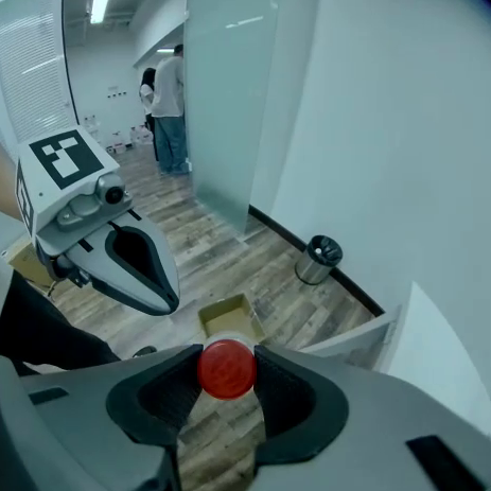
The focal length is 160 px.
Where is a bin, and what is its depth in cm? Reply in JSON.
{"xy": [320, 258], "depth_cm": 93.3}
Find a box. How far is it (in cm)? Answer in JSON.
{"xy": [227, 313], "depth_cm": 97.8}
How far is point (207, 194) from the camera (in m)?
1.469
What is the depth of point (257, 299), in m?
1.057
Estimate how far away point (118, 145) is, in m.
2.832
